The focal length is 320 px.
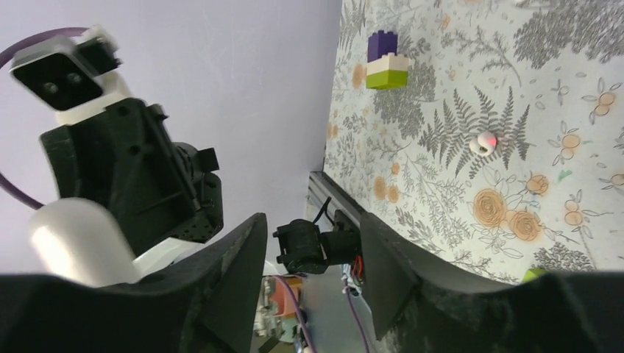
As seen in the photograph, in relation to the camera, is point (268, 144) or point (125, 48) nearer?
point (125, 48)

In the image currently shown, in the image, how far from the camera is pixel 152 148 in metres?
0.23

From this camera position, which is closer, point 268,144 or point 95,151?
point 95,151

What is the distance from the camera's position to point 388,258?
9.1 cm

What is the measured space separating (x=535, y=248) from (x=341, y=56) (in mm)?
524

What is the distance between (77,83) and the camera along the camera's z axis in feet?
0.76

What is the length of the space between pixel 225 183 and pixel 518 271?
2.187ft

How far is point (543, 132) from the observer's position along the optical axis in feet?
0.89

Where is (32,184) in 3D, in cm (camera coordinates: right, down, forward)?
(-60.6, 0.9, 67.3)

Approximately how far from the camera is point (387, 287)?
9.3 centimetres

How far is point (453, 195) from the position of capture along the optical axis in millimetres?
371

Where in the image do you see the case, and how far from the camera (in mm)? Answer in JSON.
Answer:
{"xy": [483, 144], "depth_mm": 316}

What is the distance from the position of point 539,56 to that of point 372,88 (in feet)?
0.82

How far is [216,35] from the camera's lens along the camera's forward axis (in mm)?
686

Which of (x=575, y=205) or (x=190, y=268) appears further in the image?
(x=575, y=205)

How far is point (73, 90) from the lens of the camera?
0.770ft

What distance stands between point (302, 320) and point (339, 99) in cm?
63.9

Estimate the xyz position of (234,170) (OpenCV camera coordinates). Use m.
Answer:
(-0.204, -0.023, 0.804)
